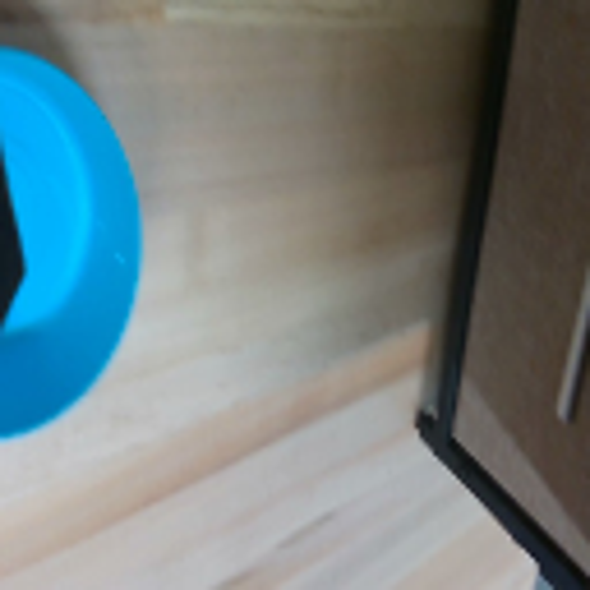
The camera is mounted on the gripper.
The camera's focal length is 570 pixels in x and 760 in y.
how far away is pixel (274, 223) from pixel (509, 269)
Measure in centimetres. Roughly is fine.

It's about 19 centimetres.

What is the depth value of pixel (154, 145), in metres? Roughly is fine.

Estimated at 0.31 metres.

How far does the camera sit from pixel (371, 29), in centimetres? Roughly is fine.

It's 38 centimetres away.

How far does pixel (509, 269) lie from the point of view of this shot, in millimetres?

441 millimetres, roughly.

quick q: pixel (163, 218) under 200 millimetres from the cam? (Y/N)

N

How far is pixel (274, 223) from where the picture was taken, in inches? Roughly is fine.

Estimated at 15 inches.

